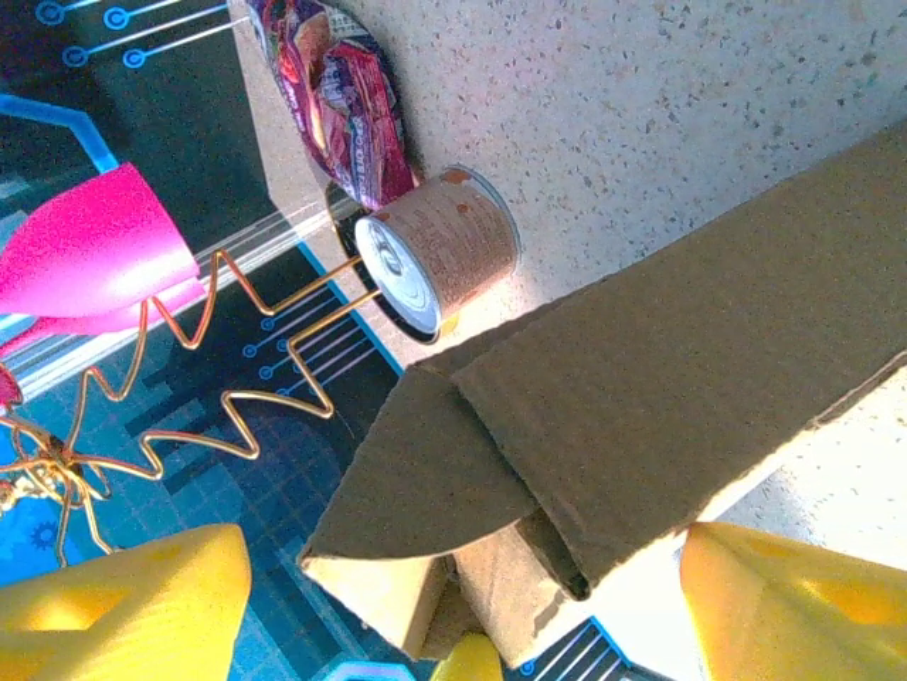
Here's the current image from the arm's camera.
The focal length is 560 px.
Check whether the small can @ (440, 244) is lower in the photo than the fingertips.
No.
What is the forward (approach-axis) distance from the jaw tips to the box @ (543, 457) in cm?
1.7 cm.
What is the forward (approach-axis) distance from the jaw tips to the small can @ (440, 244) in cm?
21.1 cm.
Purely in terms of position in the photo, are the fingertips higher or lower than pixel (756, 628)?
Higher.
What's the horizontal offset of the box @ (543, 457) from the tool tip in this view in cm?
Right 1.5 cm.
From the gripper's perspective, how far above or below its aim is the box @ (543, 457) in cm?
Up 0.7 cm.
